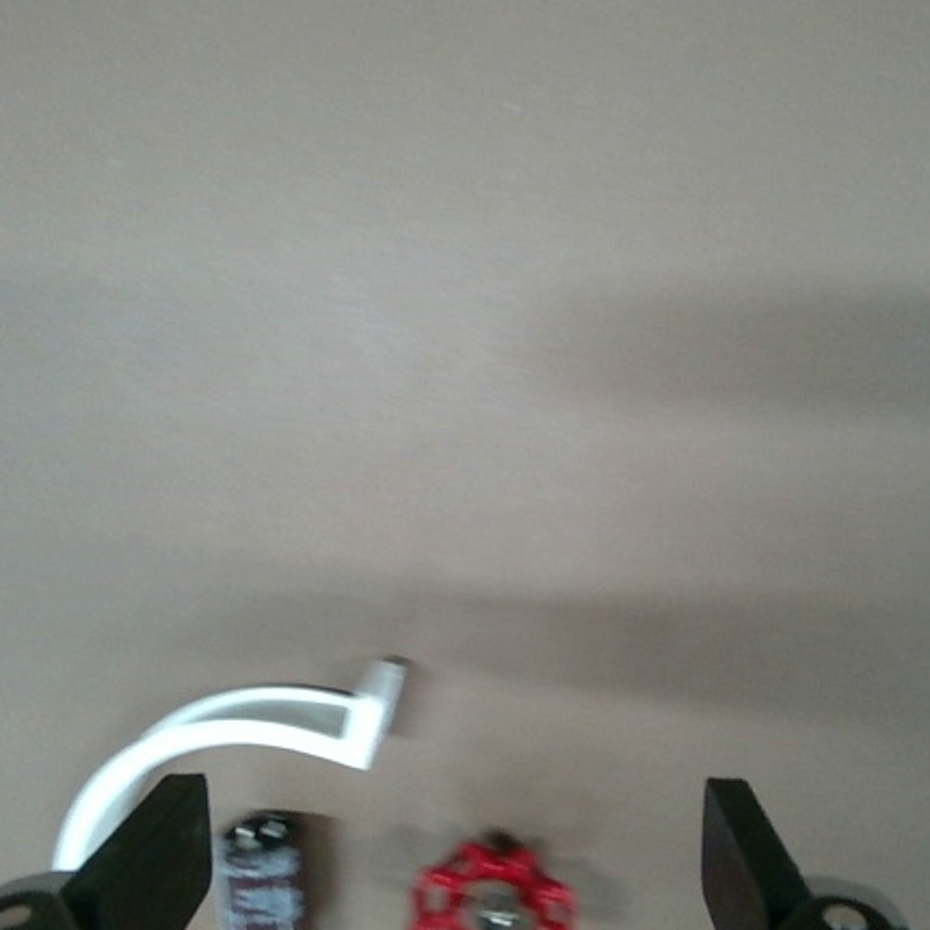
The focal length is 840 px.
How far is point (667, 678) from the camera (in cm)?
25.8
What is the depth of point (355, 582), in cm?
26.8
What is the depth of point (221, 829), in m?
0.29
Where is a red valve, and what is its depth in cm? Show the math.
Position in the image: (494, 918)
Edges: (407, 924), (576, 924)
Size in the image = 576 − 407 = 169 px
Real size ≈ 5.2 cm
Depth = focal length × real size ÷ size in the image = 840 × 5.2 ÷ 169 = 25.8 cm
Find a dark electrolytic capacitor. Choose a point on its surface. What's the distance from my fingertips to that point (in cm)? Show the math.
Where the fingertips would meet: at (456, 823), depth ≈ 16.4 cm
Dark electrolytic capacitor: at (262, 900), depth ≈ 26.4 cm
Ahead = object depth − fingertip depth = 26.4 − 16.4 = 10.0 cm
Right of the fingertips ≈ -6.8 cm
Down from the fingertips ≈ 6.3 cm
Straight-line distance = √(ahead² + right² + down²) = √(10.0² + (-6.8)² + 6.3²) = 13.6 cm
